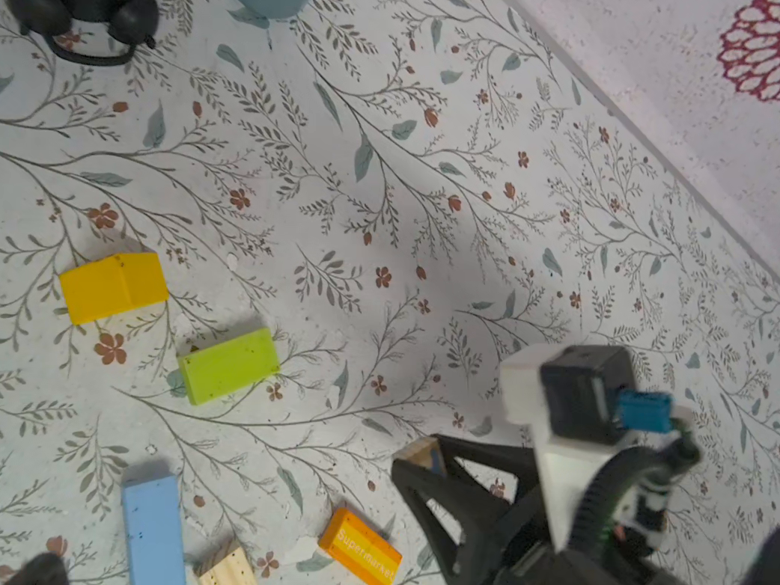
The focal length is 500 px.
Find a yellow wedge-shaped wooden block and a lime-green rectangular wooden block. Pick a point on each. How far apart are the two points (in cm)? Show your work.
Yellow wedge-shaped wooden block: pixel (113, 289), depth ≈ 28.5 cm
Lime-green rectangular wooden block: pixel (229, 364), depth ≈ 32.0 cm
Offset across the image ≈ 7.4 cm
Depth offset = 32.0 - 28.5 = 3.5 cm
Total distance = √(offset across the image² + depth offset²) = √(7.4² + 3.5²) = 8.2 cm
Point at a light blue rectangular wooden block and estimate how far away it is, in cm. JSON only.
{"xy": [153, 539], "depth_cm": 28.7}
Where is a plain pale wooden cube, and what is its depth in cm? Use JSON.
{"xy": [227, 582], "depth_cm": 30.4}
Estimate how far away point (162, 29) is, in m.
0.344
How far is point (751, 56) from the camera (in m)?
0.528
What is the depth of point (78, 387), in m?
0.293
